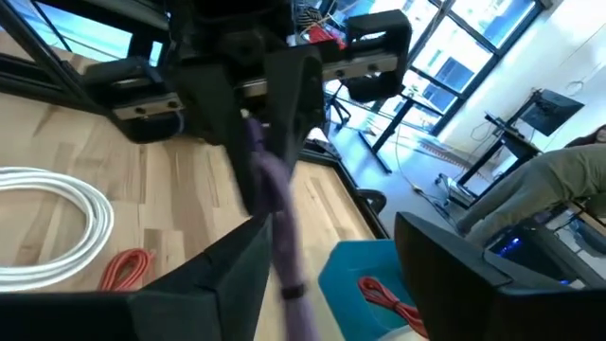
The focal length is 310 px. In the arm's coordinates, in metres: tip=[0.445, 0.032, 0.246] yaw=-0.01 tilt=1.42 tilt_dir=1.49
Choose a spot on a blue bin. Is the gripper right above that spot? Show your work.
Blue bin: at (363, 259)
Where the gripper would land: (291, 292)
Gap right in the picture ≈ 0.191 m
Gap up in the picture ≈ 0.259 m
Picture right, in the arm's axes = (cos(yaw), sin(yaw)) = (cos(-0.01), sin(-0.01)) = (1.000, -0.010)
Picture up, in the arm's axes = (-sin(yaw), cos(yaw)) = (0.010, 1.000)
Move = gap right × picture right + gap up × picture up = 0.191 × (1.000, -0.010) + 0.259 × (0.010, 1.000) = (0.194, 0.257) m
Target = tip + move = (0.445, 0.032) + (0.194, 0.257) = (0.639, 0.289) m
Length of the move = √(0.194² + 0.257²) = 0.322 m
Lined up (within 0.02 m)? 0.322 ≥ 0.02, so no
